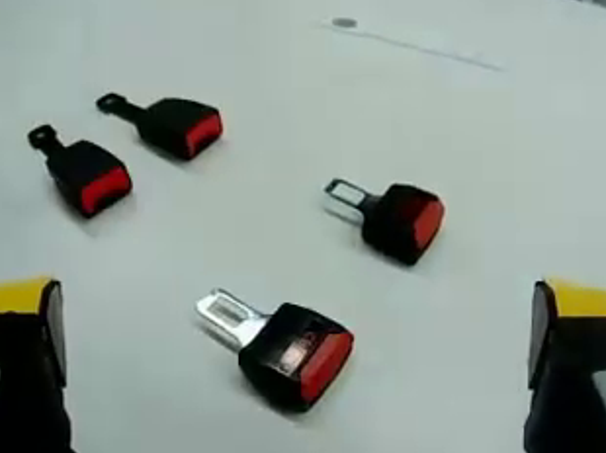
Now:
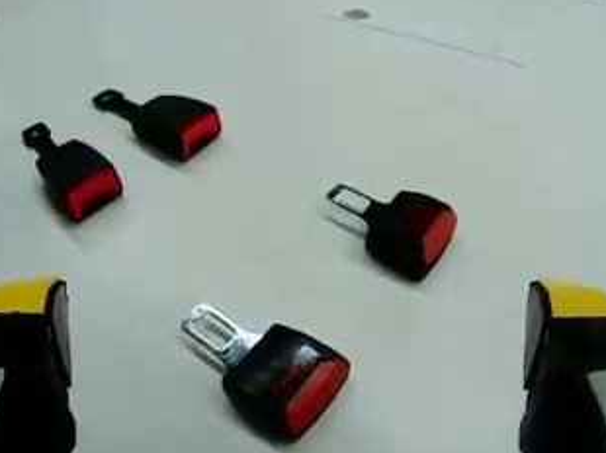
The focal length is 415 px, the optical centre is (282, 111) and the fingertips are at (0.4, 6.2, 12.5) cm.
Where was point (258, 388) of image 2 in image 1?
[273, 361]
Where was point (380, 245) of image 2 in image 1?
[375, 233]
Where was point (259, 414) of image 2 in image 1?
[272, 387]
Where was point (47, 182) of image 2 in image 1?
[58, 180]
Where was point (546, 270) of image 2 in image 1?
[541, 265]
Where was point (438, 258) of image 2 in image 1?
[429, 244]
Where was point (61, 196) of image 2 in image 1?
[73, 192]
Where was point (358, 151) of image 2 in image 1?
[351, 148]
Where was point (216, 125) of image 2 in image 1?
[217, 127]
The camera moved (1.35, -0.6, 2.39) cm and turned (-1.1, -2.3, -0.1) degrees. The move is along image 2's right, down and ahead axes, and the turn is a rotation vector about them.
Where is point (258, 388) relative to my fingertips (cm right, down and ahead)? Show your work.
In image 1: (273, 361)
Lens distortion: too large to triangulate
Depth ~ 16.4 cm
Right of the camera ~ -1.1 cm
Down from the camera ~ 13.2 cm
From the fingertips = (right, down, depth) - fingertips = (-1.1, 13.2, 16.4) - (0.4, 6.2, 12.5) = (-1.5, 7.0, 3.9) cm
If I closed now, would that point be between the fingertips? no
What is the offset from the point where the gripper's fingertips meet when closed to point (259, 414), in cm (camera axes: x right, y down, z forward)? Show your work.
In image 1: (272, 387)
Lens distortion: too large to triangulate
Depth ~ 16.1 cm
Right of the camera ~ -1.1 cm
Down from the camera ~ 14.7 cm
From the fingertips = (right, down, depth) - fingertips = (-1.1, 14.7, 16.1) - (0.4, 6.2, 12.5) = (-1.5, 8.5, 3.6) cm
If I closed now, would that point be between the fingertips? no
